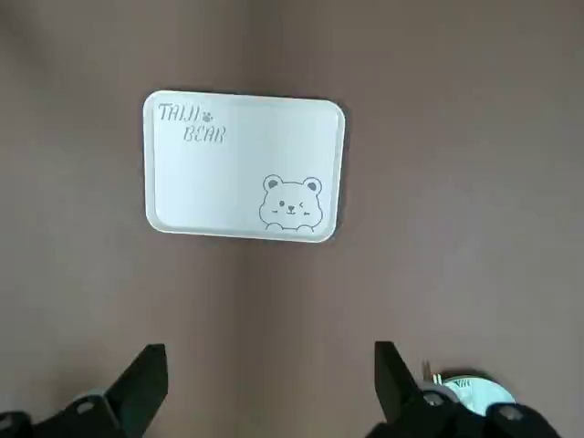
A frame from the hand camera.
How far vertically does the bear drawing sit from the gripper's forward line, in the gripper's own frame? A rough figure will do. Write numbers in words. Answer: Three centimetres up
please estimate depth for the bear drawing
A rough figure will do. Write numbers in words. Answer: Fifty-seven centimetres
